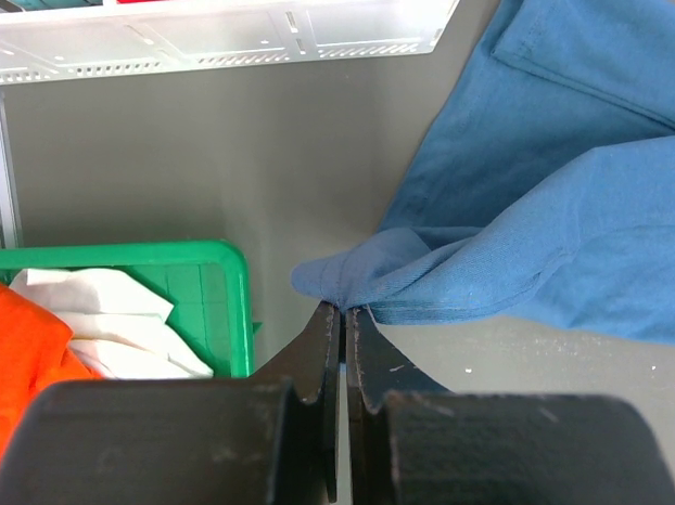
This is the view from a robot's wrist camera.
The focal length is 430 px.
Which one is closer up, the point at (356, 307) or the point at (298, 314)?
The point at (356, 307)

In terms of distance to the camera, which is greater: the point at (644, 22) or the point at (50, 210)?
The point at (50, 210)

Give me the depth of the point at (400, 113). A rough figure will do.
11 in

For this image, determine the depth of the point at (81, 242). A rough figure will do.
12 in

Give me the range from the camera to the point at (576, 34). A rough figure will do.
10 in

